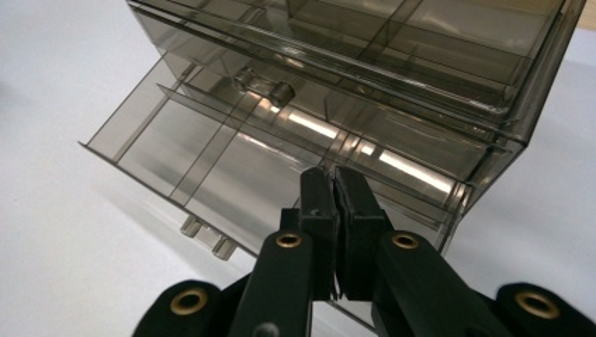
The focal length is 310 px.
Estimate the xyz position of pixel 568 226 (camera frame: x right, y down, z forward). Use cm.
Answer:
(16.2, 3.5, 18.2)

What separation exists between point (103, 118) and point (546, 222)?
0.37m

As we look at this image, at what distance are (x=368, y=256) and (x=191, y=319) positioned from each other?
0.131 feet

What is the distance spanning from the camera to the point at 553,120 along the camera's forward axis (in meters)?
0.22

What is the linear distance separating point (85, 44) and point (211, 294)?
426 millimetres

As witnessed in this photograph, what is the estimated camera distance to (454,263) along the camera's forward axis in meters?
0.18

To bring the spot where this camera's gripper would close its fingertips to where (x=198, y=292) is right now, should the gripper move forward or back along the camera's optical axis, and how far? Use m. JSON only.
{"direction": "back", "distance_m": 0.055}

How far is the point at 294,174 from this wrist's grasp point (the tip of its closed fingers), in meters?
0.12

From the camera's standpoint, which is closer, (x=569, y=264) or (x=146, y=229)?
(x=569, y=264)

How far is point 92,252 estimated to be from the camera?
226 millimetres

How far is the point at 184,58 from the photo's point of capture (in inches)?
8.24

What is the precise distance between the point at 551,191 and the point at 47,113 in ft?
1.45

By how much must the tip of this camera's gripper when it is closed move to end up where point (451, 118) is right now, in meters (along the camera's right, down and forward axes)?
(0.050, -0.026, 0.004)

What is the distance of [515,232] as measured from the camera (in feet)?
0.61

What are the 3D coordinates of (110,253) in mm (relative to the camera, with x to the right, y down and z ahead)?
(-138, 63, 223)

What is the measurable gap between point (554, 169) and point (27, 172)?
42.3cm

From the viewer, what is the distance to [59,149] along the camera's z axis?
28.4 centimetres

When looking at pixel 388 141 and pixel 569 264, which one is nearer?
pixel 388 141

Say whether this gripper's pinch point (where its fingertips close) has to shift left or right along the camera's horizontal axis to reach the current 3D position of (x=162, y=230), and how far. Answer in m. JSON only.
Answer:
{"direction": "left", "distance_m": 0.109}

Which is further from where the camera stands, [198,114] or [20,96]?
[20,96]

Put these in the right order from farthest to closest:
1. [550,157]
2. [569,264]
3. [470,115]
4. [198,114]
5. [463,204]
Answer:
[198,114] > [550,157] > [569,264] > [463,204] > [470,115]

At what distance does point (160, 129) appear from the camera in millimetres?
275

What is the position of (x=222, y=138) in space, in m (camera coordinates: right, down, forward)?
(-0.063, -0.025, 0.258)

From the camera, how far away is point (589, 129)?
20.9 centimetres

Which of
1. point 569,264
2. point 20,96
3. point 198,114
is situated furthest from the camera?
point 20,96

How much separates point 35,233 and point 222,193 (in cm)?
15.6

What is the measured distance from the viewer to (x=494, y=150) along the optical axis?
0.11 m
